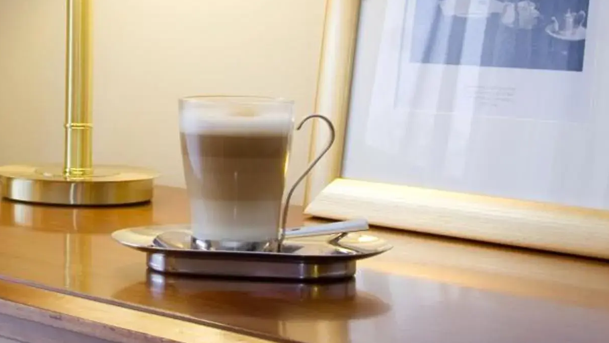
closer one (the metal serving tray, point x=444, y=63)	the metal serving tray
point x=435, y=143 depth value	1.80 m
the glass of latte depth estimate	1.58 m
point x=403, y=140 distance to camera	1.82 m
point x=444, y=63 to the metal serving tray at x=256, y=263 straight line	0.34 m
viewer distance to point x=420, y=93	1.81 m
